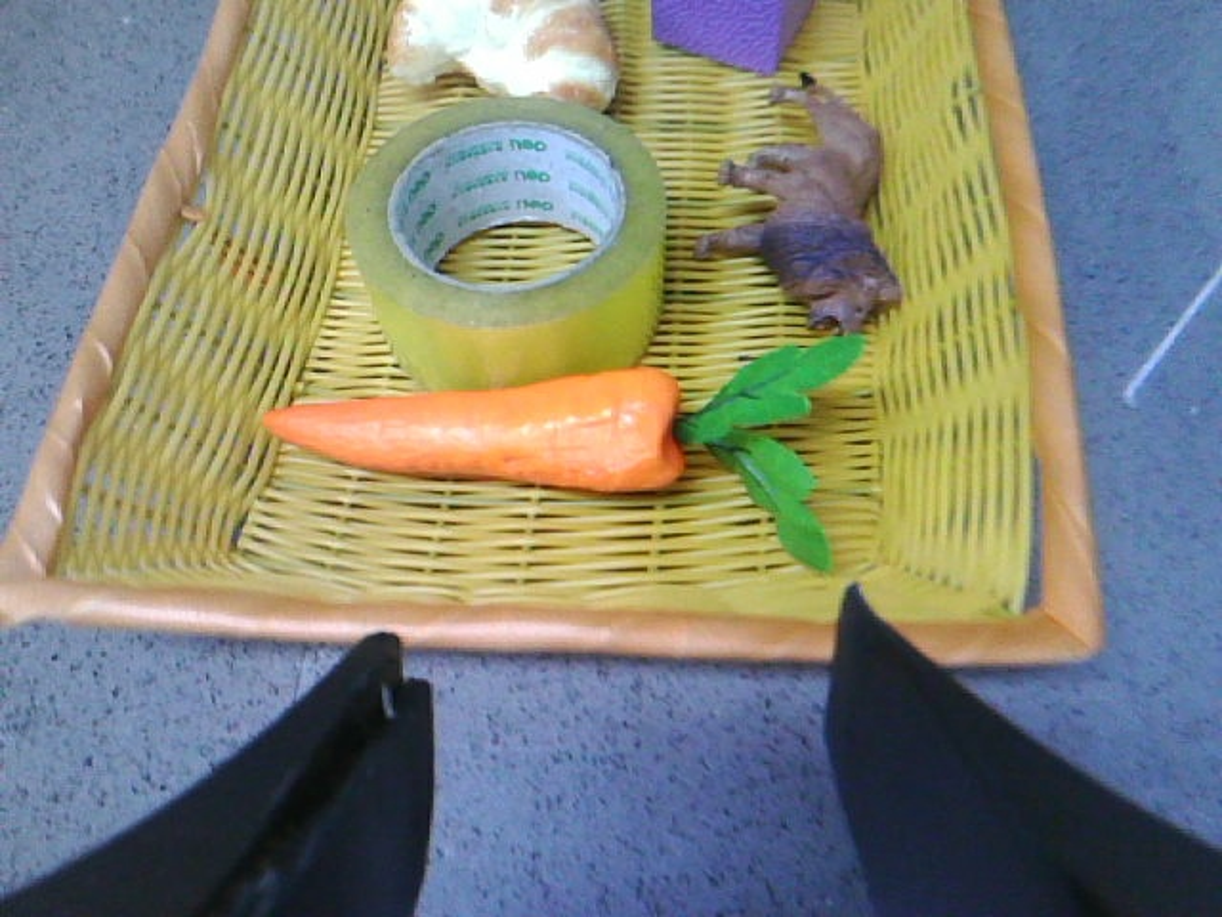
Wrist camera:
Putting the purple block at (739, 33) into the spot the tape currently occupies means moving it which way in the image, left or right? left
A person faces the camera. To push the tape toward the purple block at (739, 33), which way should they slide it, their left or right? left
Nudging the yellow basket at (163, 516) so it sits further from the image's vertical centre line means moving it which way, left or right? left
Someone sees this photo reflected in a mirror. Which half, left or right, should they look at to find the part of the yellow basket at (163, 516)? right
